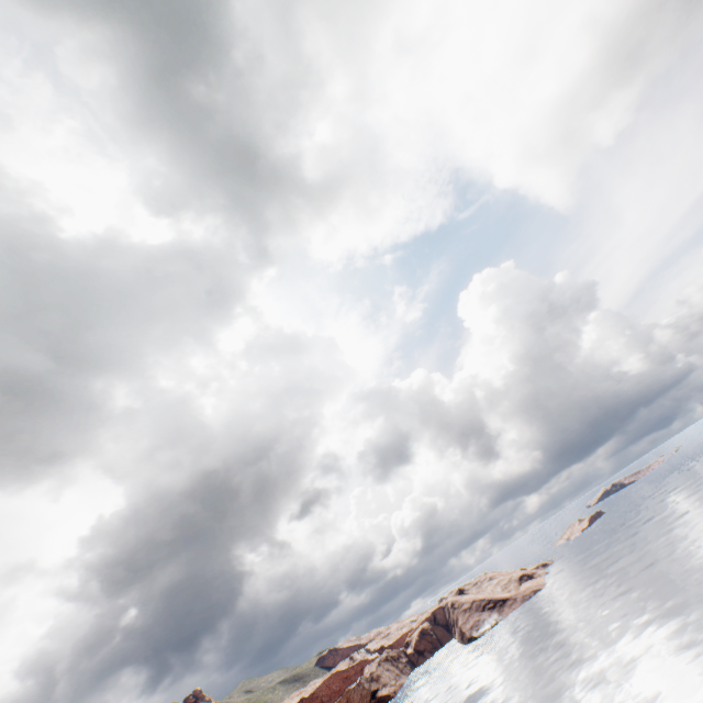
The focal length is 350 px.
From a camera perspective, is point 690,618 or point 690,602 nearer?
point 690,618

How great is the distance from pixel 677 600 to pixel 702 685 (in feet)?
72.8

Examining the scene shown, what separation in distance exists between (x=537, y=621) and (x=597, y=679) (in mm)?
43573

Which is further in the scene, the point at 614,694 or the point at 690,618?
the point at 690,618

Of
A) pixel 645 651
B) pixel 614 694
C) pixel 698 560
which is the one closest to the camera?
pixel 614 694

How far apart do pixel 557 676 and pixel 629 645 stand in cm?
1167

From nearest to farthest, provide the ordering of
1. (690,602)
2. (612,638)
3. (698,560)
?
(690,602)
(612,638)
(698,560)

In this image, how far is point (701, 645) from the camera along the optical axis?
36969 mm

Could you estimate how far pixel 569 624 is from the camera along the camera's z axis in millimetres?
65500

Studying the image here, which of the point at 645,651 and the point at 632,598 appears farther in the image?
the point at 632,598

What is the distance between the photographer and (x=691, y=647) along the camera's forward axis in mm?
37656

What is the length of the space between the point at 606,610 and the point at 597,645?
12782mm

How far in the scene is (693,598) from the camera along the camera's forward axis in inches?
1836

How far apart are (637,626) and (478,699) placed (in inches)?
1201

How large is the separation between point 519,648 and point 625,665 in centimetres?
3624

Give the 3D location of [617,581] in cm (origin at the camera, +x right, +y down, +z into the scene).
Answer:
(5343, 4616, 7050)

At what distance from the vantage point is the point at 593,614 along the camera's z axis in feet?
206

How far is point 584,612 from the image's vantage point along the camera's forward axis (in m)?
66.4

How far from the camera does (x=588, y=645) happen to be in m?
53.2

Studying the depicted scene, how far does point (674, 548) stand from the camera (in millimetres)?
67312

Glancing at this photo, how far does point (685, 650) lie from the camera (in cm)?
3772

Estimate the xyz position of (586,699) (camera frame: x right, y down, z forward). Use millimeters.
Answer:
(27396, 40613, 41062)

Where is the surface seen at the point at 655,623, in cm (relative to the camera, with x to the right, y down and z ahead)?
(4045, 3621, 4681)
